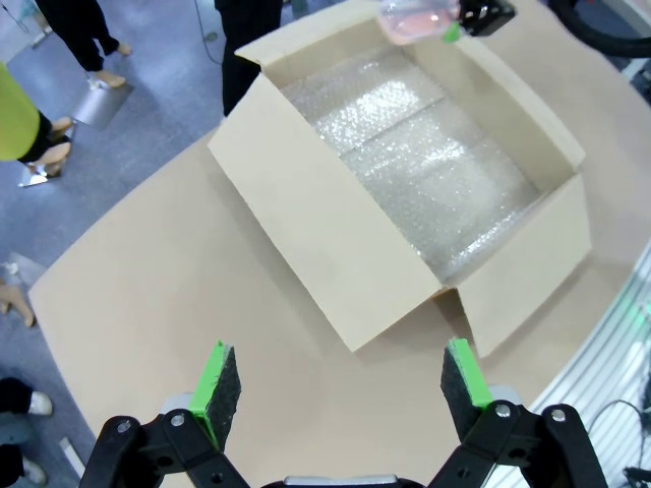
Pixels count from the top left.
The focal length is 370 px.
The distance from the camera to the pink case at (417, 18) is 35.9 cm.
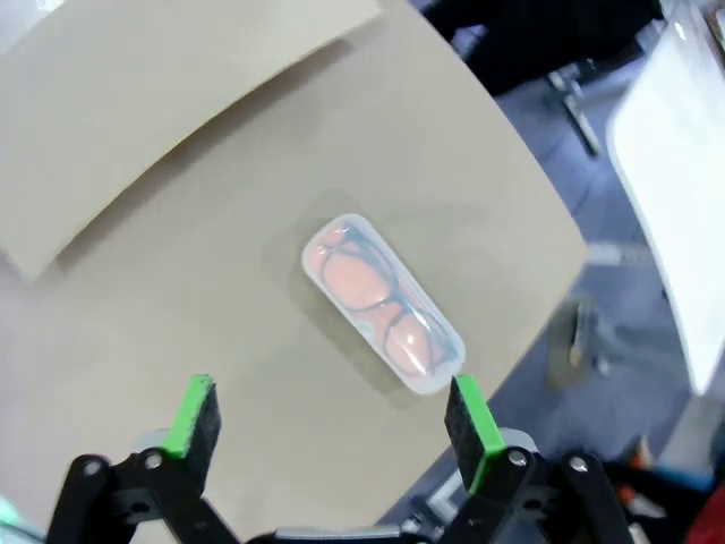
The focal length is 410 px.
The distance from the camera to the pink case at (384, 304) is 33.5 cm.
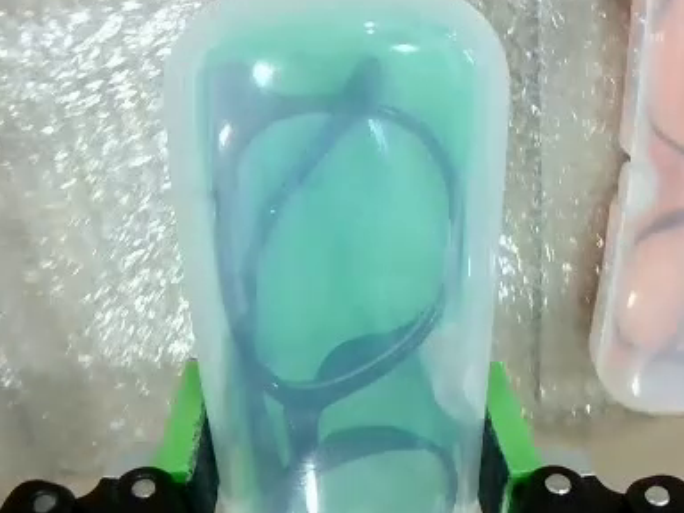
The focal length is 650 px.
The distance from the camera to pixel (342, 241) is 10.8 cm.
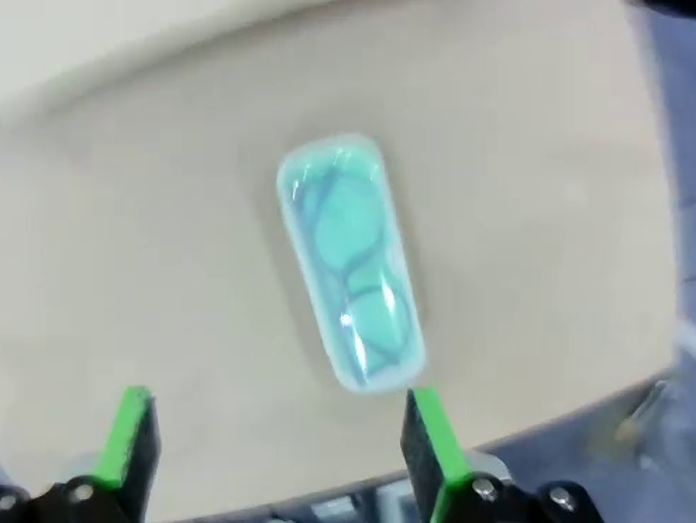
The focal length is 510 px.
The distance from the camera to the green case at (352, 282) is 30.5 cm.
